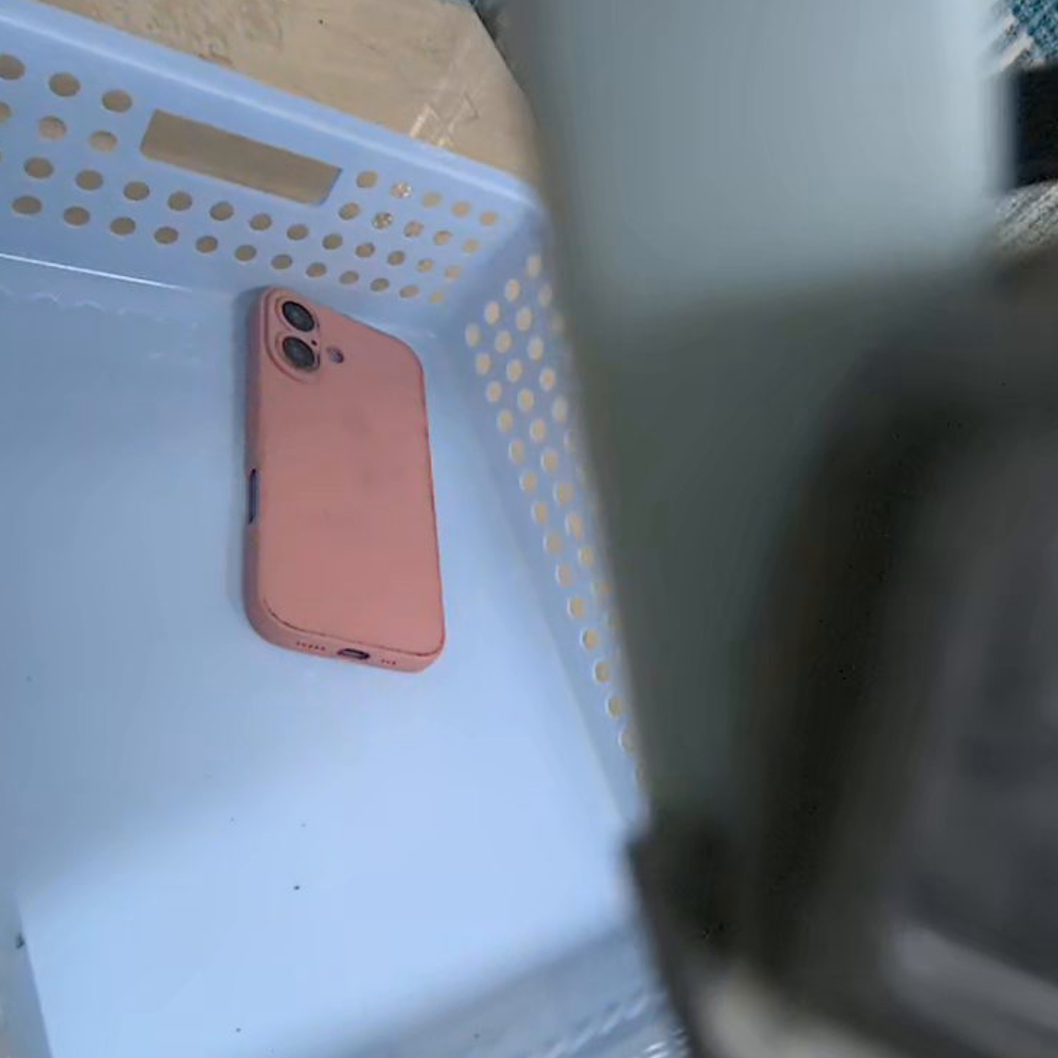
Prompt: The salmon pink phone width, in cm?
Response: 7.4

